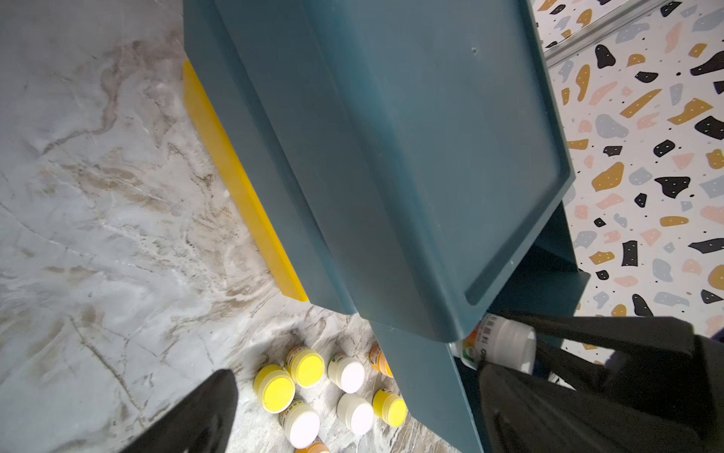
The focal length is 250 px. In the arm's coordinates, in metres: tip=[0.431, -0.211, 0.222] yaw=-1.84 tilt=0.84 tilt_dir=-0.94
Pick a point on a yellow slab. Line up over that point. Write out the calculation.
Yellow slab: pixel (200, 107)
Going straight down, the gripper lands at: (244, 317)
Offset right in the picture ~ -0.056 m
Offset up in the picture ~ 0.163 m
Picture right, in the arm's axes = (cos(yaw), sin(yaw)) = (cos(-1.84), sin(-1.84)) = (-0.266, -0.964)
Picture up, in the arm's axes = (-sin(yaw), cos(yaw)) = (0.964, -0.266)
Move = offset right * picture right + offset up * picture up = -0.056 * (-0.266, -0.964) + 0.163 * (0.964, -0.266) = (0.172, 0.011) m
New position = tip + move = (0.431, -0.211) + (0.172, 0.011) = (0.603, -0.200) m
Distance to move = sqrt(0.172**2 + 0.011**2) = 0.172 m
Lined up already (within 0.02 m)? 0.172 >= 0.02, so no
